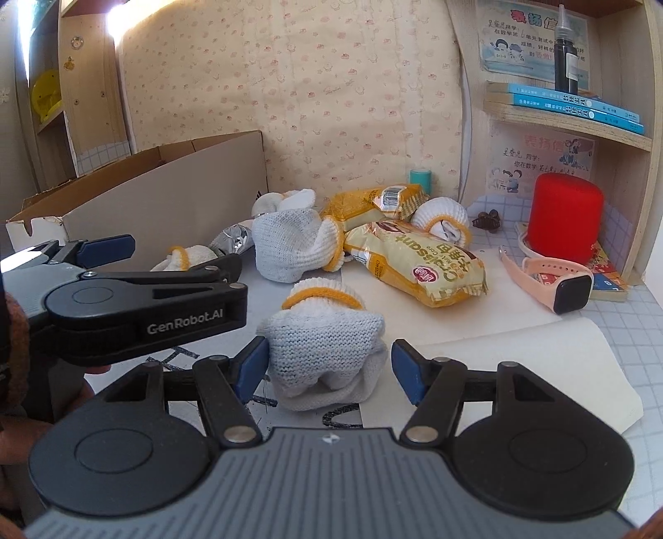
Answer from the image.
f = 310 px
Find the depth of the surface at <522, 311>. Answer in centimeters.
20.8 cm
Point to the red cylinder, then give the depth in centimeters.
<568, 218>, 20.9 cm
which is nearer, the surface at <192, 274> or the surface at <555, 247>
The surface at <192, 274>
